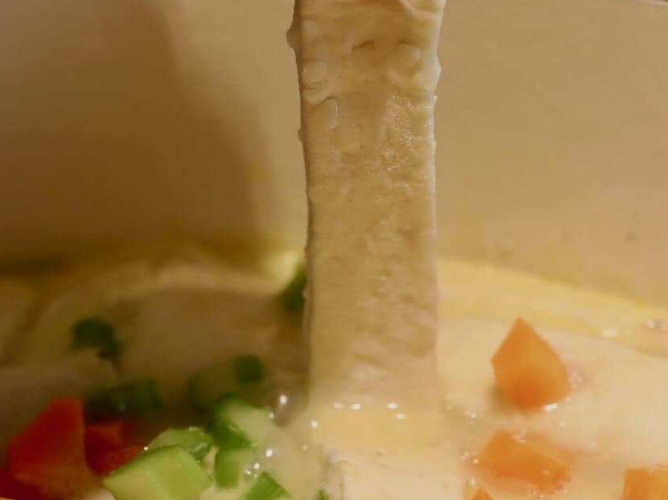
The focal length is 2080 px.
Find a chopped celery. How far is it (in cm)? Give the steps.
Location: (157, 482)
Endpoints: (108, 490), (208, 472)
Span in pixels = √((208 − 108)² + (490 − 472)²) = 102 px
Actual span ≈ 1.9 cm
Depth = focal length × actual span / span in pixels = 2080 × 1.9 / 102 = 38.7 cm
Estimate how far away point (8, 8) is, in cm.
42.9
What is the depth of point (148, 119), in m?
0.46
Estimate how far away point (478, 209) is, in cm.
47.1
